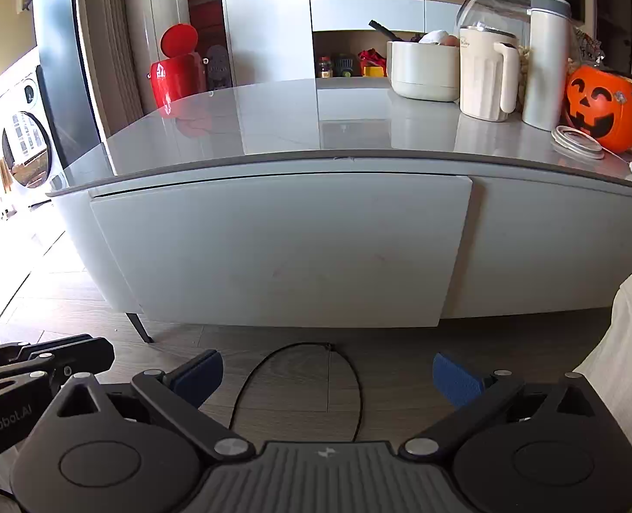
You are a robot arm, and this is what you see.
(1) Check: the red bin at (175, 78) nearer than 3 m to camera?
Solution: Yes
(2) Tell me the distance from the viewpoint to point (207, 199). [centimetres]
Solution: About 31.5 cm
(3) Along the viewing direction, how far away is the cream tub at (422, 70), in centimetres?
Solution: About 42.7 cm
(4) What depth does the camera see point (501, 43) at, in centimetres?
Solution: About 28.9 cm
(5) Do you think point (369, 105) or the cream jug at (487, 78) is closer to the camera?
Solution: The cream jug at (487, 78)
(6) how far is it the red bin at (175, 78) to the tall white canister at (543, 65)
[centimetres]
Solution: About 134.7 cm
